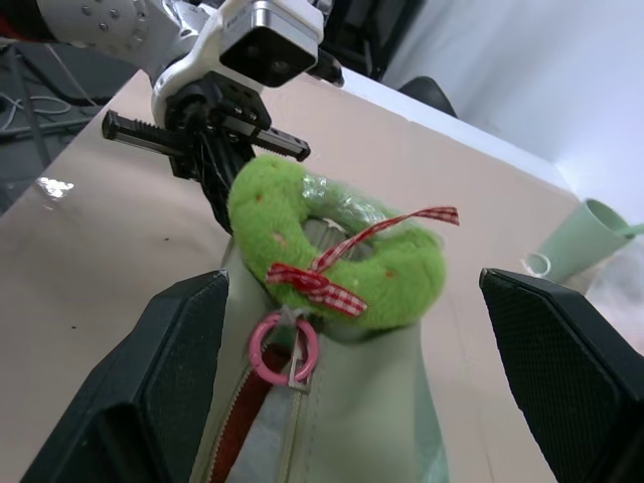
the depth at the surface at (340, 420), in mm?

~137 mm.

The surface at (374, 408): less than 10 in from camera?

Yep.

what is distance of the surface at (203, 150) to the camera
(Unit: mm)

~213 mm.

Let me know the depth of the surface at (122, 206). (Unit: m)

~0.319 m.

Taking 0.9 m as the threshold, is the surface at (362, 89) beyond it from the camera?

Nope.

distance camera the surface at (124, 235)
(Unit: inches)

~11.9 in.

